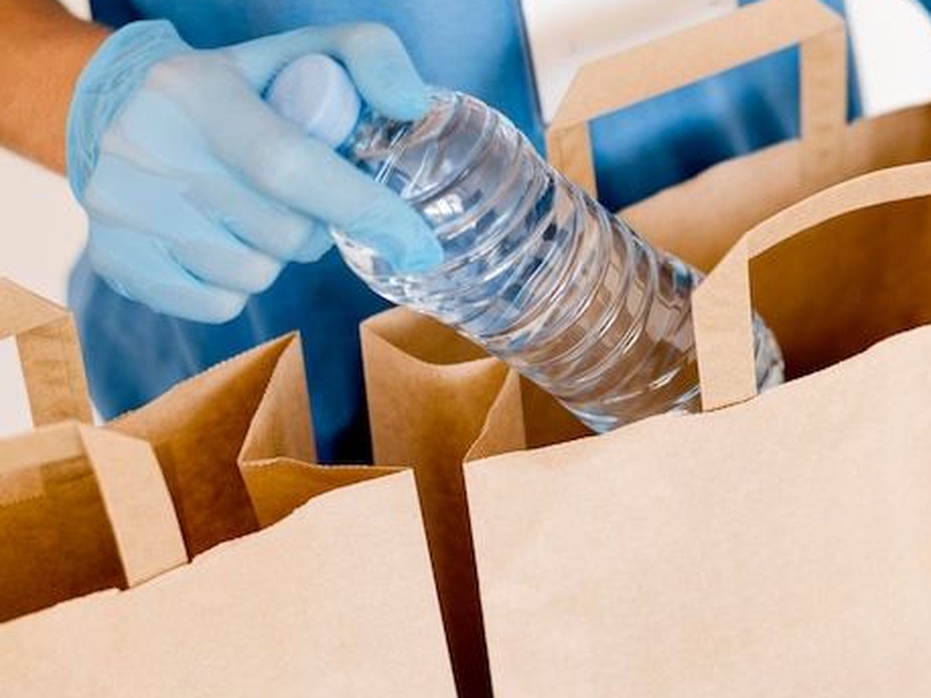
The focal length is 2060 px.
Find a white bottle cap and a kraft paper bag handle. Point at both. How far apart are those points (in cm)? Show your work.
White bottle cap: pixel (317, 98), depth ≈ 67.4 cm
Kraft paper bag handle: pixel (838, 201), depth ≈ 71.2 cm
Difference in the image plane ≈ 17.7 cm
Depth difference = 71.2 - 67.4 = 3.8 cm
Total distance = √(difference in the image plane² + depth difference²) = √(17.7² + 3.8²) = 18.1 cm
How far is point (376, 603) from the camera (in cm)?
68.1
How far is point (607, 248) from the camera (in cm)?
75.8
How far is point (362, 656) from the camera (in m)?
0.684
